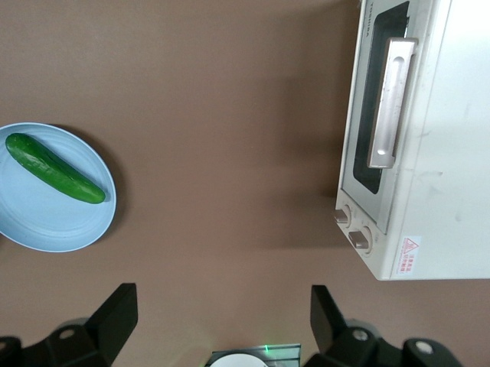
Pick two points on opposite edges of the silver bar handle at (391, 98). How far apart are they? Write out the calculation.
Actual size ≈ 13.2 cm
Edge pixels: (378, 167), (403, 38)
Size in pixels = √((403 - 378)² + (167 - 38)²) = 131 px
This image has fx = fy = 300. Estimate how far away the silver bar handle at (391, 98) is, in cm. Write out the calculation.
Depth = focal length · actual size / size in pixels = 300 · 13.2 / 131 = 30.2 cm
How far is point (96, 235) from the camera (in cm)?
50.8
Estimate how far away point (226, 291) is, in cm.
59.6
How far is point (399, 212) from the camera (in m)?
0.329
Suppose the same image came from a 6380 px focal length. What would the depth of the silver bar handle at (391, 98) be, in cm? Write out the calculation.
Depth = focal length · actual size / size in pixels = 6380 · 13.2 / 131 = 642.9 cm
